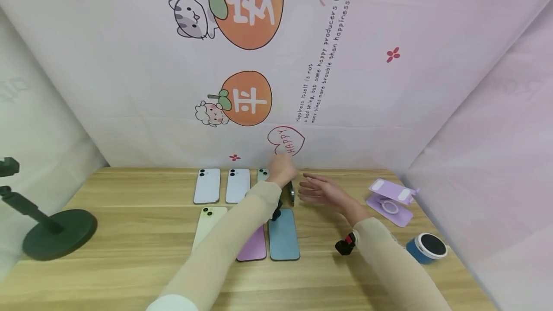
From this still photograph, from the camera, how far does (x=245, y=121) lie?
1.807 feet

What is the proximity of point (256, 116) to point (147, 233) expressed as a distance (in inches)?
16.54

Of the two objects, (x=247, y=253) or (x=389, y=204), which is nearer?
(x=247, y=253)

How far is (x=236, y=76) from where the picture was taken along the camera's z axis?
1.498ft

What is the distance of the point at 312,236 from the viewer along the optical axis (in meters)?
0.520

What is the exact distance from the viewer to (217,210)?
55.3cm

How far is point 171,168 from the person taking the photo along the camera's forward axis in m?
0.662

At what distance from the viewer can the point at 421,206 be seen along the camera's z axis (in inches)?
25.04

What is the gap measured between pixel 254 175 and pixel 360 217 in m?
0.348

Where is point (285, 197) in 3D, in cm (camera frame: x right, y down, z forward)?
(4.1, 13.4, 58.5)

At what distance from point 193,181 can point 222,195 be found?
11.1cm

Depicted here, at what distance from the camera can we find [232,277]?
41.8 centimetres

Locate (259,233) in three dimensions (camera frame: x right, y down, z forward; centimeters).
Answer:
(-3.0, 21.8, 51.4)

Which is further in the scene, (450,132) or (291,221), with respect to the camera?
(450,132)

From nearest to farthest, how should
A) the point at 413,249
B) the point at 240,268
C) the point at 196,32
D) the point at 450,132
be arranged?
the point at 196,32
the point at 240,268
the point at 413,249
the point at 450,132

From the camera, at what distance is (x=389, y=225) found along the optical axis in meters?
0.579

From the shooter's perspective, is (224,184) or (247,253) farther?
(224,184)

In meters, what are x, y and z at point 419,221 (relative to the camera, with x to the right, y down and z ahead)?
(0.422, 0.213, 0.586)

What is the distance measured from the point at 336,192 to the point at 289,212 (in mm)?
157

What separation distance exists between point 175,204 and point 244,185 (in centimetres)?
19.8

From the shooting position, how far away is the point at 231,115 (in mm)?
534

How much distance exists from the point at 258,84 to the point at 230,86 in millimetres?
65

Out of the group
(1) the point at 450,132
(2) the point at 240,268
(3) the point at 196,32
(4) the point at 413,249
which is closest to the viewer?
(3) the point at 196,32
